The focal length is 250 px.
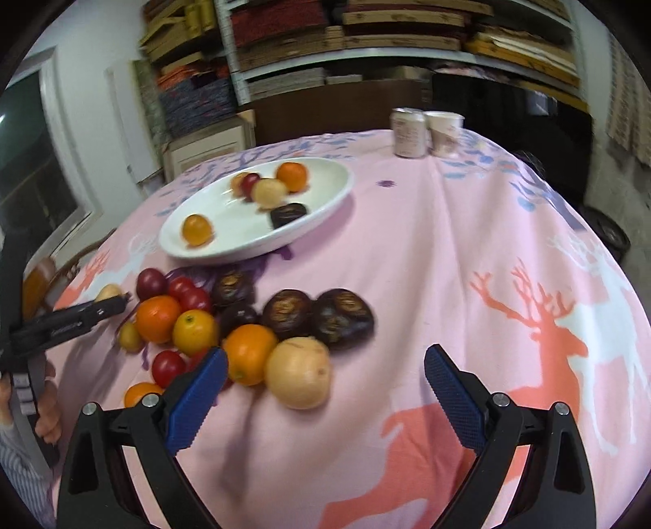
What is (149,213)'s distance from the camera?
1.380ft

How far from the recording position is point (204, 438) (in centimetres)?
12.3

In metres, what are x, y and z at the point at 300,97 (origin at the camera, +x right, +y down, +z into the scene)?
(-0.126, -0.857, 0.957)

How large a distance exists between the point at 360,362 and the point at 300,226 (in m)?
0.12

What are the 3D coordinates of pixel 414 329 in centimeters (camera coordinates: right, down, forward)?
(5.5, 3.2, 14.8)

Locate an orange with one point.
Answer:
[249, 353]

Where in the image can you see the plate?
[326, 204]

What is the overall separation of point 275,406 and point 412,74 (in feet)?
4.35

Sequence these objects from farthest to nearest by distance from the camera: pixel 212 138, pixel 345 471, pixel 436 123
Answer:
pixel 212 138 > pixel 436 123 > pixel 345 471

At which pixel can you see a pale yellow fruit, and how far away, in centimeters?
(298, 372), 12.1 centimeters

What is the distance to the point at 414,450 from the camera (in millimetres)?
101

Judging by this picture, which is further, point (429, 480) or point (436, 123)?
point (436, 123)

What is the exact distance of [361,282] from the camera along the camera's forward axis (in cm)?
20.2

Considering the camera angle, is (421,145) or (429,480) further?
(421,145)

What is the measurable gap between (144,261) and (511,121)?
136.4 centimetres

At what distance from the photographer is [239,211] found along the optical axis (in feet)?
1.07

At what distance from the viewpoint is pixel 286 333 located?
161 millimetres

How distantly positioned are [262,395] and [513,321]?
184 millimetres

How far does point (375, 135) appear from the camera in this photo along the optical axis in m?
0.53

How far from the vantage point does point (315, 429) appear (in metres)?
0.12
